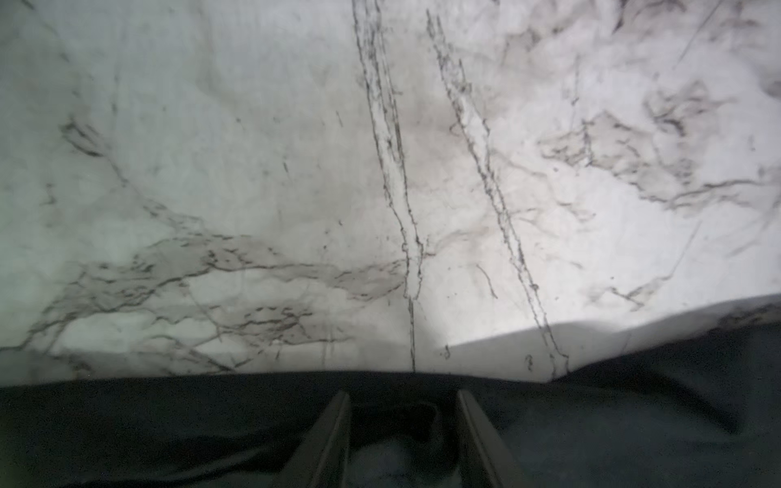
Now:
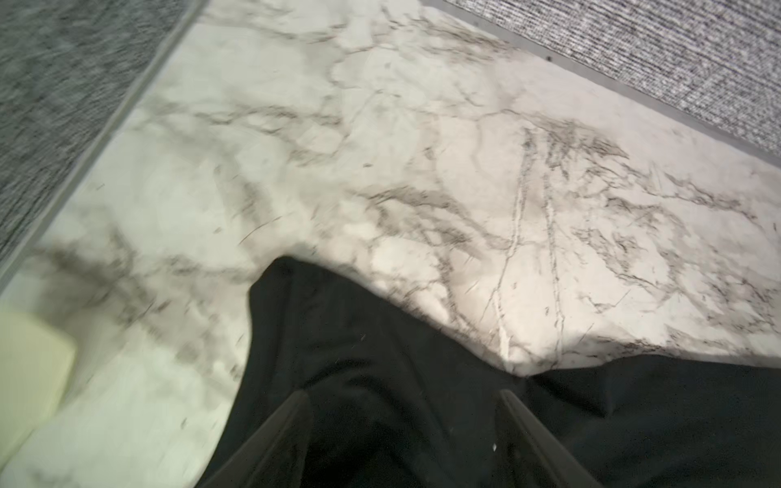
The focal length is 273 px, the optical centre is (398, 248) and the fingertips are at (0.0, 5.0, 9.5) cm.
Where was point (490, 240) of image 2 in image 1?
[355, 284]
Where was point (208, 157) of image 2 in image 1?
out of view
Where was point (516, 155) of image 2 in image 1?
[328, 5]
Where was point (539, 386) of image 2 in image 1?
out of view
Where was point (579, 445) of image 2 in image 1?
out of view
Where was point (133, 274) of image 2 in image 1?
out of view
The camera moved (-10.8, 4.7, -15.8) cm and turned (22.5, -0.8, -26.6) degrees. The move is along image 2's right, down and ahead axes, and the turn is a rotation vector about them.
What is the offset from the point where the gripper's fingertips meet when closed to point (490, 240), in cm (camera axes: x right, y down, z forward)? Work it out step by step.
In image 1: (355, 284)
Lens distortion: small
With the camera's turn undone = (355, 284) rotated by (-22.5, 0.8, 26.6) degrees = (314, 374)
Parallax in x = 314 - 490 = -176 px
Pixels from centre = 314 - 398 = -84 px
Depth = (focal length * move right - pixels from centre * move ahead) / parallax = (273 * (-10.8) - (-84) * (-15.8)) / (-176) = (-2948.4 - 1327.2) / (-176) = -4275.6 / (-176) = 24.3 cm
Right of the camera = (x - centre x) * depth / focal length = (490 - 398) * 24.3 / 273 = 8.2 cm
Down from the camera = (y - centre y) * depth / focal length = (240 - 248) * 24.3 / 273 = -0.7 cm
From the fingertips = (right, down, depth) - fingertips = (8.2, -0.7, 24.3) - (0.0, 5.0, 9.5) = (8.2, -5.7, 14.8) cm
Would the fingertips close on that exact spot? no
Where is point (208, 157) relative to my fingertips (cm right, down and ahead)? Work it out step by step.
In image 1: out of view, so can't triangulate
Estimated depth ≈ 23.6 cm
Right of the camera ≈ -16.5 cm
Down from the camera ≈ -7.4 cm
From the fingertips = (right, down, depth) - fingertips = (-16.5, -7.4, 23.6) - (0.0, 5.0, 9.5) = (-16.5, -12.4, 14.1) cm
Would the fingertips close on that exact spot? no
